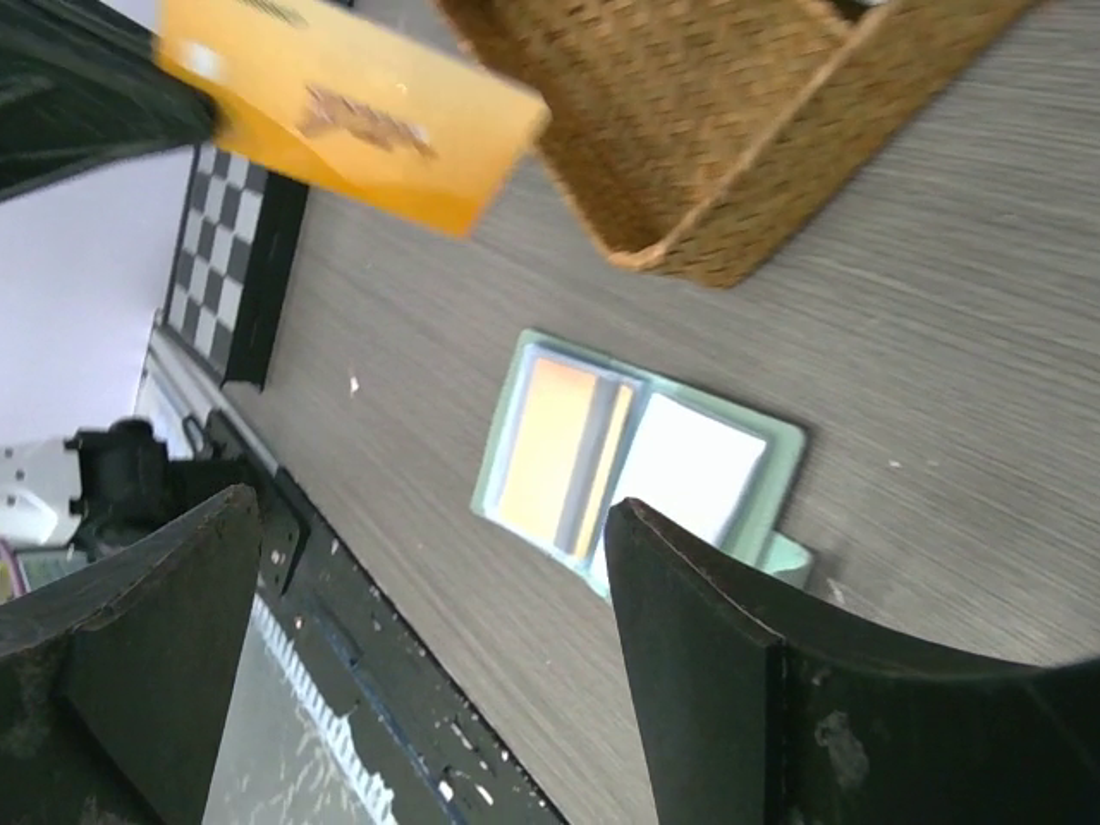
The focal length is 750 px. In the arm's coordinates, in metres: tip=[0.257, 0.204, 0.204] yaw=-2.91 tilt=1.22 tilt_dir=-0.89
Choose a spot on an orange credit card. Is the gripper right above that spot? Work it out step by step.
Orange credit card: pixel (360, 112)
Going straight down, the gripper lands at: (837, 505)
Error right in the image ≈ -0.019 m
Error up in the image ≈ 0.089 m
Image right, in the arm's axes = (cos(yaw), sin(yaw)) = (cos(-2.91), sin(-2.91)) = (-0.973, -0.230)
Image up, in the arm's axes = (-sin(yaw), cos(yaw)) = (0.230, -0.973)
Move = error right · image right + error up · image up = -0.019 · (-0.973, -0.230) + 0.089 · (0.230, -0.973) = (0.039, -0.082) m
New position = tip + move = (0.257, 0.204) + (0.039, -0.082) = (0.296, 0.122) m
Length of the move = √(0.039² + (-0.082)²) = 0.091 m
Lined up (within 0.02 m)? 0.091 ≥ 0.02, so no
